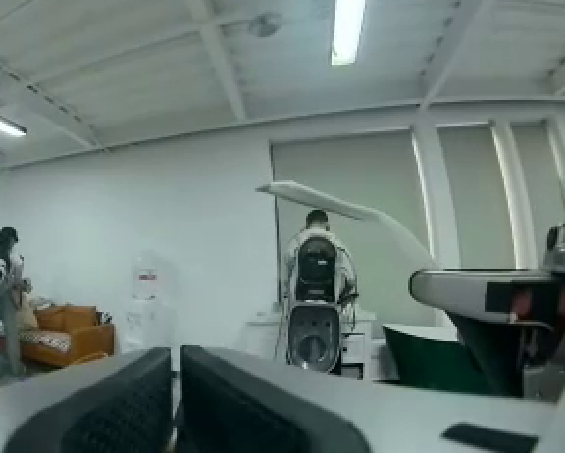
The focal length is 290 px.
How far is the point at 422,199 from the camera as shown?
3115 millimetres

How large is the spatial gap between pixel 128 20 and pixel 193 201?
6.123 ft

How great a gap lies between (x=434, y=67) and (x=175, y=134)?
2581 mm

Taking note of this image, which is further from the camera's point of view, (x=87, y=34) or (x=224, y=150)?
(x=224, y=150)

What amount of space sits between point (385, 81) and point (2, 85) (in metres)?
3.551

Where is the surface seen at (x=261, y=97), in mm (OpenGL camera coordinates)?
(-152, 1290, -2851)

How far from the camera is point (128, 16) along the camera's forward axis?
1.481 metres

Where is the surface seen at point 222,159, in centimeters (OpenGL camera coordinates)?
(-60.7, 70.6, -305.2)

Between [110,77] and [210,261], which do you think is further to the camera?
[210,261]

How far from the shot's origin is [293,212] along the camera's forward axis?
306.4 cm

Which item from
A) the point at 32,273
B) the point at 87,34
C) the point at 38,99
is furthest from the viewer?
the point at 32,273

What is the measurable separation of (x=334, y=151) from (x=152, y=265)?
2200 millimetres

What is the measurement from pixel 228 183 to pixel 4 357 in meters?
2.899

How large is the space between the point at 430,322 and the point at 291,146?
2241mm

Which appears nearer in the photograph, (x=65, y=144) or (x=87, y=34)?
(x=87, y=34)

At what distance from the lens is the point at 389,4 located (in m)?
1.831

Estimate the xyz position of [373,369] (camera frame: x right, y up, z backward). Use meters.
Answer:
(0.869, -1.270, -2.702)

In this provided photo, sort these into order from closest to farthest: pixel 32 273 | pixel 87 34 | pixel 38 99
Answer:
pixel 87 34, pixel 38 99, pixel 32 273

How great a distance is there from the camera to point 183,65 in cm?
213.6

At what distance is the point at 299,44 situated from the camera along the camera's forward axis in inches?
84.36

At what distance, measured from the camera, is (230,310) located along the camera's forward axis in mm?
2863

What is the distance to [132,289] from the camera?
259.8 centimetres

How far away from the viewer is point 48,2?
1.129 meters
